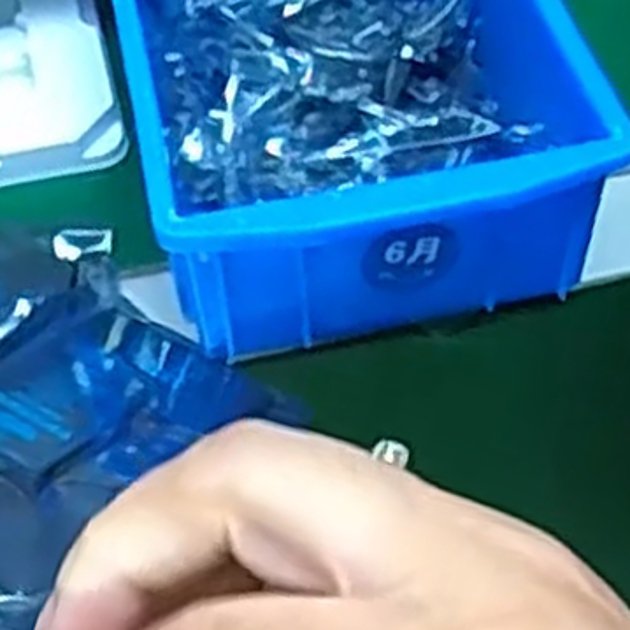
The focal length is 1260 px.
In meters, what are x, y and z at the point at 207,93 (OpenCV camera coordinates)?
(-0.035, -0.071, 0.424)

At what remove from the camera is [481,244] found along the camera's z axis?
36.9cm

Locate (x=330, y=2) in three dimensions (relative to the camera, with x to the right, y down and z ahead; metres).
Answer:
(0.006, -0.102, 0.432)

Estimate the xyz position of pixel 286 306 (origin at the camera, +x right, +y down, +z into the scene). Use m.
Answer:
(-0.008, -0.002, 0.369)

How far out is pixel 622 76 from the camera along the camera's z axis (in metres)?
0.47

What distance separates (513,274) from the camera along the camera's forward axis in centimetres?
38.0

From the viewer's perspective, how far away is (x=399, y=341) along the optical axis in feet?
1.29

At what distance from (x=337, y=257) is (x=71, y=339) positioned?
0.09 m

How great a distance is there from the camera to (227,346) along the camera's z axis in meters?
0.38

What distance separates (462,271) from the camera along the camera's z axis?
376 millimetres

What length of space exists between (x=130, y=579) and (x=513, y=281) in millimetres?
222

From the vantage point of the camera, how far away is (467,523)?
0.579ft

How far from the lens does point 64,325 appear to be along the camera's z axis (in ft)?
1.27

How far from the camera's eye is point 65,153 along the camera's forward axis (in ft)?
1.44
